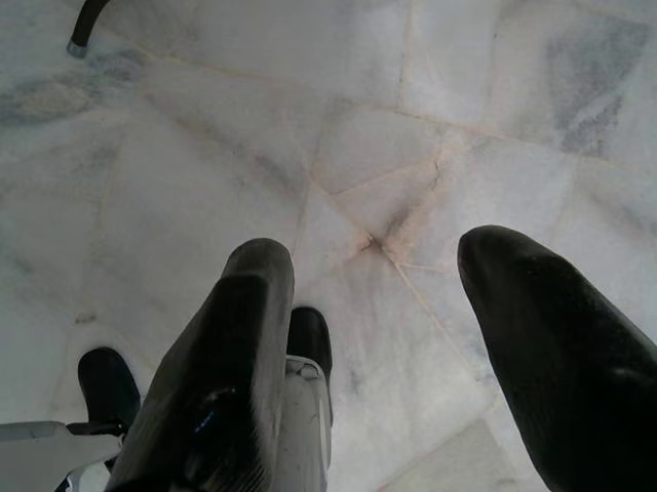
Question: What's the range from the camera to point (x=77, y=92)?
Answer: Approximately 0.668 m

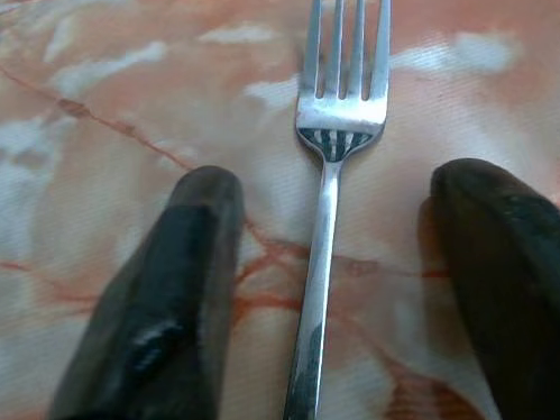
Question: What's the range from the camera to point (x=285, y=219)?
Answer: Approximately 0.108 m

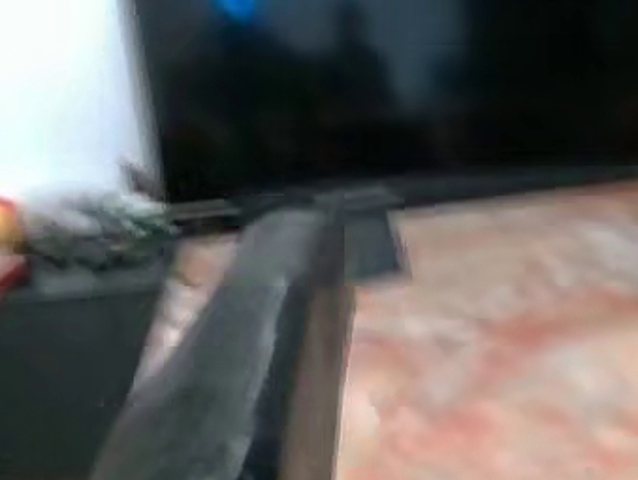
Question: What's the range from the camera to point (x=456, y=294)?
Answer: Approximately 0.703 m

